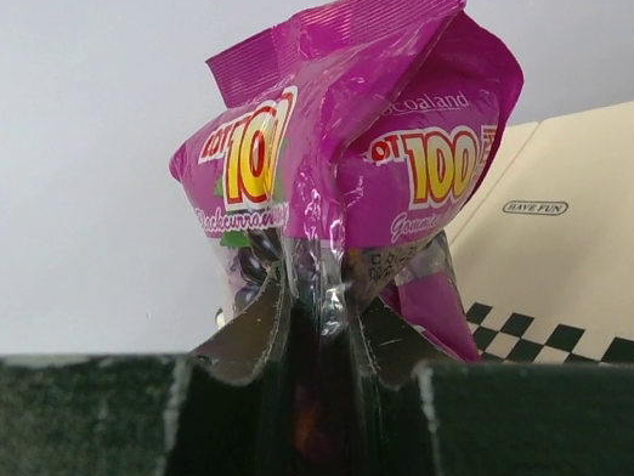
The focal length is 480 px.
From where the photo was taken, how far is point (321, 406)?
0.094 metres

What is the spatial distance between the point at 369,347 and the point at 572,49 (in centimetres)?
49.4

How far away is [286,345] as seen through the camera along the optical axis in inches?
3.36

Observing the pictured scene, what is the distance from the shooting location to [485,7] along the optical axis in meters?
0.499

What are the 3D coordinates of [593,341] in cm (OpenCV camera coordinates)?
(10.6, 4.0, 18.1)

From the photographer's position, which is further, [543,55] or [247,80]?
[543,55]

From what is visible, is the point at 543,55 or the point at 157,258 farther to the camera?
the point at 157,258

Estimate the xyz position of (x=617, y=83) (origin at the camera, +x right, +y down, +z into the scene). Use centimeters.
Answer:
(29.4, -15.2, 44.9)

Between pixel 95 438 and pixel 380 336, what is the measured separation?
0.063 m

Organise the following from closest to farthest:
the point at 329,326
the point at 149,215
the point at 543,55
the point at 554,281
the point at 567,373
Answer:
the point at 567,373, the point at 329,326, the point at 554,281, the point at 543,55, the point at 149,215

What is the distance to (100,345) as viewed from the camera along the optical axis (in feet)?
1.872

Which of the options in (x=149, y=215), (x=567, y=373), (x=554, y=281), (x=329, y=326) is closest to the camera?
(x=567, y=373)

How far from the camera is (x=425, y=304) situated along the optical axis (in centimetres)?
13.0

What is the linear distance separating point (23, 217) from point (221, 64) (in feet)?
1.495

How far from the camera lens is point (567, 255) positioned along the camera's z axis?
224 mm

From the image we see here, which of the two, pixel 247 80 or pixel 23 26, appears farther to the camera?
pixel 23 26

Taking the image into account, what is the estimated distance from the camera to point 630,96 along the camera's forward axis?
17.64 inches

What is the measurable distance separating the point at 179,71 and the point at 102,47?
84 mm

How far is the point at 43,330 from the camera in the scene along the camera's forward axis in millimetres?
544

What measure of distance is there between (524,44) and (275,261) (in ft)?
1.602

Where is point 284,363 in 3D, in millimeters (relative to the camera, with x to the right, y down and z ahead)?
(-5, 21, 79)

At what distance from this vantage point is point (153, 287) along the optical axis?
58.4 centimetres

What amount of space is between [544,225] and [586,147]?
0.068 metres
